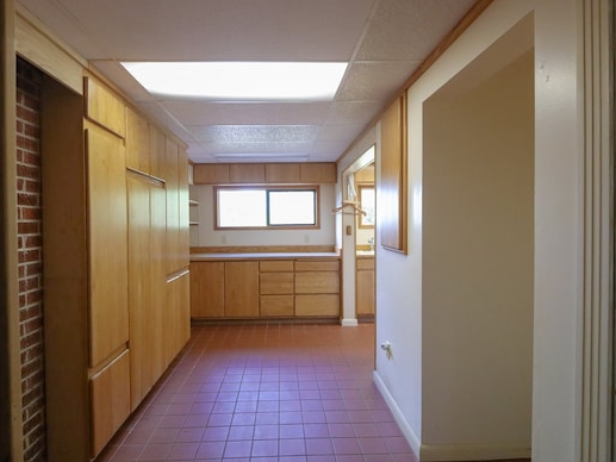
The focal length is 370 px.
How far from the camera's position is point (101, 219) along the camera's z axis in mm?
1920

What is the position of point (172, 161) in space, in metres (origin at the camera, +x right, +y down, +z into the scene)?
(-1.20, -0.62, 3.22)

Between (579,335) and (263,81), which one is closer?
(579,335)

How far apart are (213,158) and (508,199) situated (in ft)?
11.9

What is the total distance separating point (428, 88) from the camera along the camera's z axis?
6.11 feet

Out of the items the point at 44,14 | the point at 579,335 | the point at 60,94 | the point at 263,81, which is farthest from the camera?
the point at 263,81

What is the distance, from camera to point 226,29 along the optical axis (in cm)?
150

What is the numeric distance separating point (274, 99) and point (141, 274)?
1474 millimetres

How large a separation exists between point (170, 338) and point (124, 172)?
5.32 feet

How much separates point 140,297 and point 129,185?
2.46 ft

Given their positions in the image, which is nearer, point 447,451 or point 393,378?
point 447,451

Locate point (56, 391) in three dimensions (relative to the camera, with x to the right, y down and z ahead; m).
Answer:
(-1.25, 0.79, 1.79)

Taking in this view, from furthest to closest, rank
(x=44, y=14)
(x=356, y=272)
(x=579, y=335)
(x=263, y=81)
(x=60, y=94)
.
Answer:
1. (x=356, y=272)
2. (x=263, y=81)
3. (x=60, y=94)
4. (x=44, y=14)
5. (x=579, y=335)

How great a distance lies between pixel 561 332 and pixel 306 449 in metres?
1.64

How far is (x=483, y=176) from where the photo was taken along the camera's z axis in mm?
1945

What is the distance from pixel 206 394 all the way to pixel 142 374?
0.55 m

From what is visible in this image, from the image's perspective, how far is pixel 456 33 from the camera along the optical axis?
5.00 ft

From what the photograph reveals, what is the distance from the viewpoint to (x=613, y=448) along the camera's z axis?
88 centimetres

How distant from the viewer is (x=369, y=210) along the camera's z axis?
5.81 metres

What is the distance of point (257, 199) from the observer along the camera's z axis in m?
5.46

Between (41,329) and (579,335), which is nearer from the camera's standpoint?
(579,335)

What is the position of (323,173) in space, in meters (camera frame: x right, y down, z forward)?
(0.21, -0.81, 5.15)

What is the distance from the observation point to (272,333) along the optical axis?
4.48 metres
